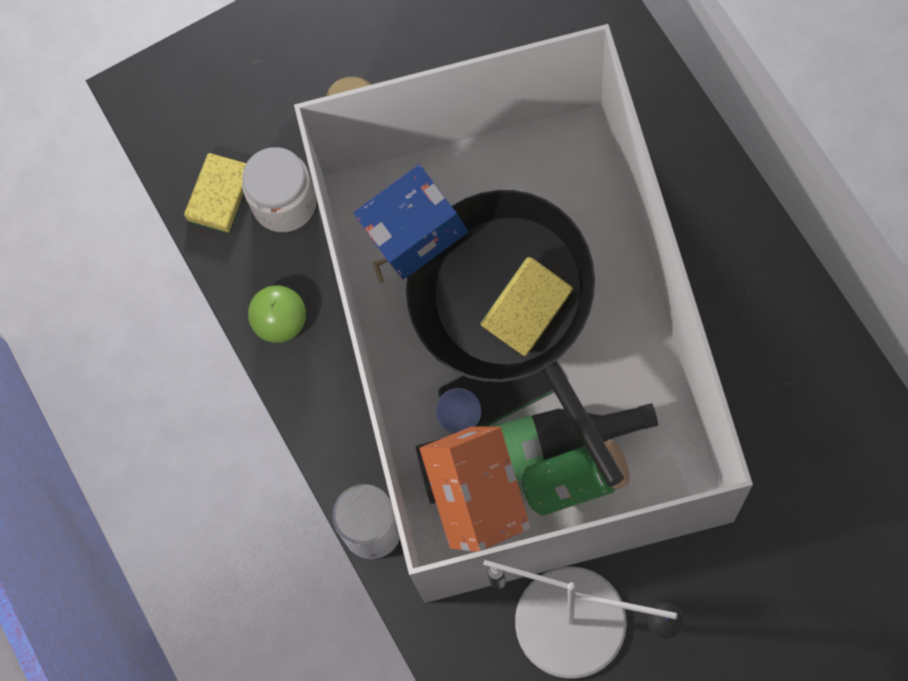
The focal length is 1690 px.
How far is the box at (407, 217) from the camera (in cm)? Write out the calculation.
Actual span ≈ 10.5 cm
Edge pixels: (386, 188), (436, 256)
Apparent span = √((436 - 386)² + (256 - 188)²) = 84 px
Depth = focal length × actual span / apparent span = 1690 × 10.5 / 84 = 211.2 cm
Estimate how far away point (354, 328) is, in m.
2.000
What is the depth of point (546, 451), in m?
2.077
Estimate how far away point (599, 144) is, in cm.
226.9
